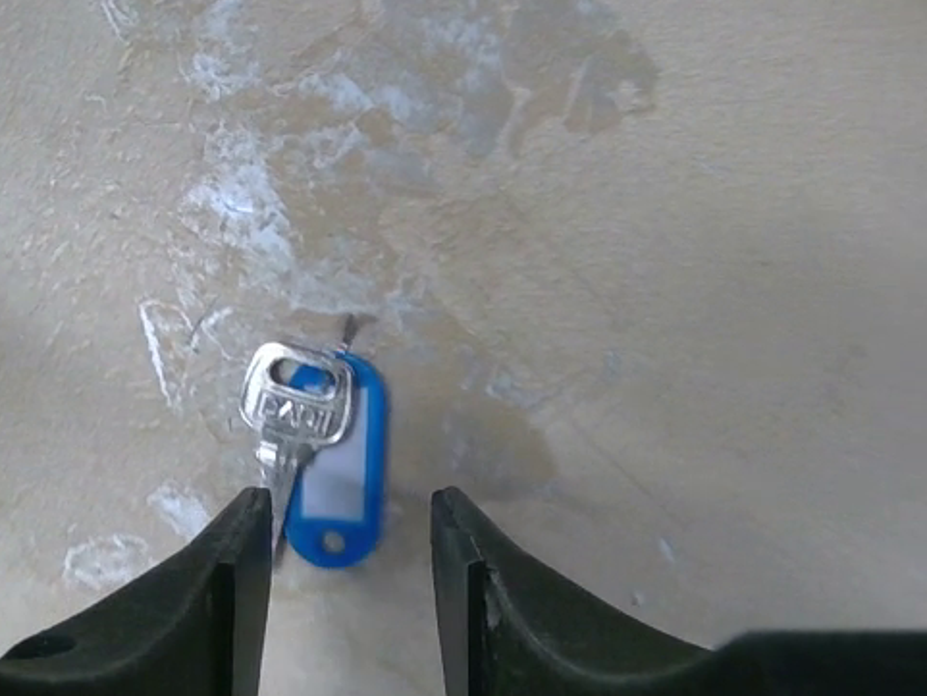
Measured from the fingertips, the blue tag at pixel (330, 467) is 2.3 centimetres away.
